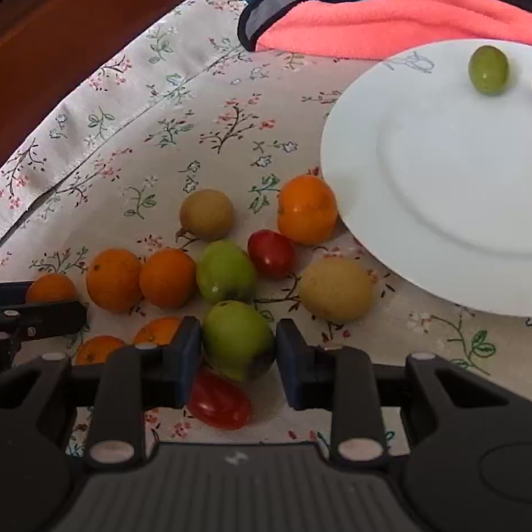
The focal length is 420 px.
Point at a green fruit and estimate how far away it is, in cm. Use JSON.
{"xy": [239, 337], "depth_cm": 13.3}
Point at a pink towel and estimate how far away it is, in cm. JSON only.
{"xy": [383, 17], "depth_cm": 26.8}
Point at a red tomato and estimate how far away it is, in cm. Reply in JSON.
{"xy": [222, 400], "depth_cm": 15.7}
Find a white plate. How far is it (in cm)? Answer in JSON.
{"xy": [496, 216], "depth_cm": 17.3}
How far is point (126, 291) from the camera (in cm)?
20.7
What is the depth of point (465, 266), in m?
0.158
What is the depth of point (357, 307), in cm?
16.3
